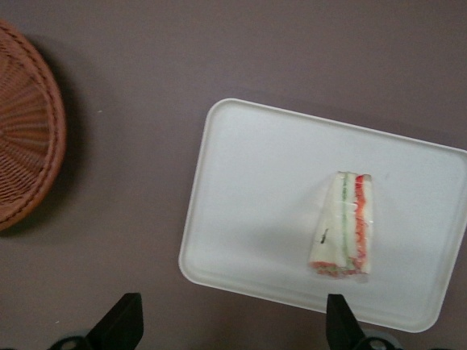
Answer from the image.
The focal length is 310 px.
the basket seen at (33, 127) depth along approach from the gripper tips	29.2 centimetres
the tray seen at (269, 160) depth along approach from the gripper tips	28.4 centimetres
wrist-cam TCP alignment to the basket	30.2 centimetres left, 10.4 centimetres up
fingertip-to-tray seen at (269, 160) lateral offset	2.7 centimetres right
